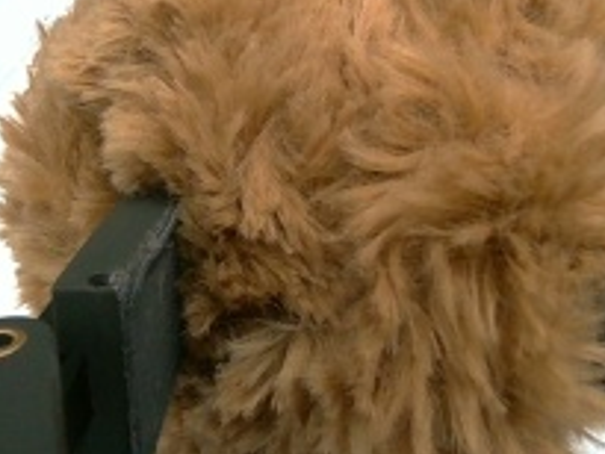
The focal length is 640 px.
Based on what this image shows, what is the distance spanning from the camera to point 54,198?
0.325 feet

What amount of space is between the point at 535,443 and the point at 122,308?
0.159 feet

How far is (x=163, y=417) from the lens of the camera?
3.28 inches

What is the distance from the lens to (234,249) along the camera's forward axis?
8.1cm

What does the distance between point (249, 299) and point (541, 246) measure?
0.04 m

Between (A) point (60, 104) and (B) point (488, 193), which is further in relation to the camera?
(A) point (60, 104)

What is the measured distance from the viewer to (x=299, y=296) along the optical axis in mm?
77

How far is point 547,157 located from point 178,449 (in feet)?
0.20

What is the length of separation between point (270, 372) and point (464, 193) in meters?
0.03

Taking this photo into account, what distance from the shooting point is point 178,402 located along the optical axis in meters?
0.09

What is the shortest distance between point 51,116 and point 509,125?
0.07 m

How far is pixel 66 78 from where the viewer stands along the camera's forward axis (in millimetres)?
93

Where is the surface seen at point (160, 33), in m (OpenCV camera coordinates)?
(-0.019, -0.027, 0.086)

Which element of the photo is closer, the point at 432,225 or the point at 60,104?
the point at 432,225

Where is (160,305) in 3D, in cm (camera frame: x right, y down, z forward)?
(-1.7, 0.9, 7.9)

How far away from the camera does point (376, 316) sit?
74mm

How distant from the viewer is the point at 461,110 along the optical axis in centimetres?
7.5

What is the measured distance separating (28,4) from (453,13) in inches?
9.93

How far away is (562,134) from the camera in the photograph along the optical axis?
7.5cm

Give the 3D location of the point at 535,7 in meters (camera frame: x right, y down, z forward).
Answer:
(0.031, -0.030, 0.084)
